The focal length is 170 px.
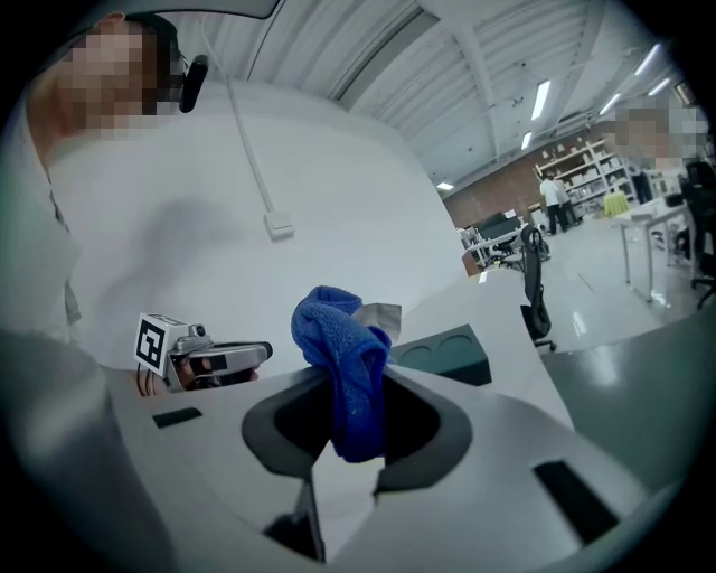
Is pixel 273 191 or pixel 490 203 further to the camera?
pixel 490 203

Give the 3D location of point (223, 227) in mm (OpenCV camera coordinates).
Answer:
(-434, -178, 436)

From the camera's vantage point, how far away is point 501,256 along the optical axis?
9.221 ft

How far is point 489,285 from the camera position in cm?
65.8

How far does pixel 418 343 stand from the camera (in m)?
0.430

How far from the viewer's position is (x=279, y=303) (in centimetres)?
50.4

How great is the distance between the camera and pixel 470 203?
4412mm

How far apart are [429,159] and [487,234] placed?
1.904 metres

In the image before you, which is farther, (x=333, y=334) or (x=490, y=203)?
(x=490, y=203)

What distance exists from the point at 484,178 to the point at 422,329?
590.8 cm

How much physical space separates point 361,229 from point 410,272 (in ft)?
1.261

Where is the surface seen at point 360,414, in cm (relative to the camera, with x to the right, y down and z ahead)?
(0.0, 6.9, 7.6)

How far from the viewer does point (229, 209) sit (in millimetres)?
457

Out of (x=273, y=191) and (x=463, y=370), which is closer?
(x=463, y=370)

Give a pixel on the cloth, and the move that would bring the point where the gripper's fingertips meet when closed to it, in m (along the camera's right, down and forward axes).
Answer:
[341, 359], offset (-0.002, -0.015, -0.026)

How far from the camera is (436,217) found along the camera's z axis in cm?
151.5

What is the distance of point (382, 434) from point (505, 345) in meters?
0.430

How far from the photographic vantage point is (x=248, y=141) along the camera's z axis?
1.732 ft
